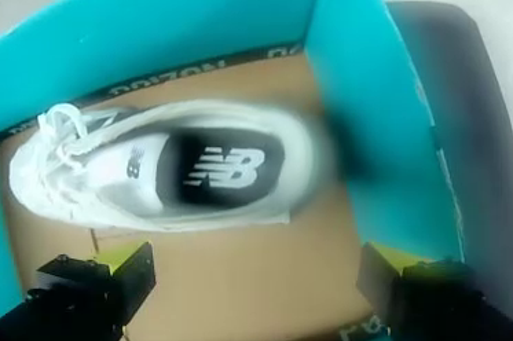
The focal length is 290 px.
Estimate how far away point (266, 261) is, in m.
0.24
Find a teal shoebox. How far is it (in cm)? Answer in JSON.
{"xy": [167, 14], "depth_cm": 16.8}
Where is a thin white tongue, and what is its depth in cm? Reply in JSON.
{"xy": [121, 171], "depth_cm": 16.3}
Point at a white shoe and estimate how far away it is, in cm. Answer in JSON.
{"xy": [189, 165], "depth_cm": 21.4}
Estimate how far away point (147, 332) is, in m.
0.23
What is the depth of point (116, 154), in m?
0.17
